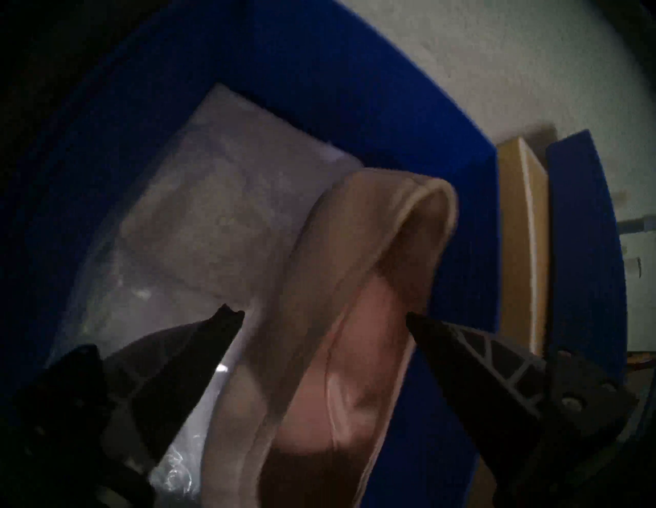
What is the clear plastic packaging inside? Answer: The clear plastic packaging is inside a blue bin.
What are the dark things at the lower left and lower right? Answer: Black gripper fingers
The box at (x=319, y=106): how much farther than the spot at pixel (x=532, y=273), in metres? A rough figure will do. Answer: 0.04 metres
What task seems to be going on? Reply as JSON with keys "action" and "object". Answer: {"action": "gripping", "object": "pinkish-tan fabric item"}
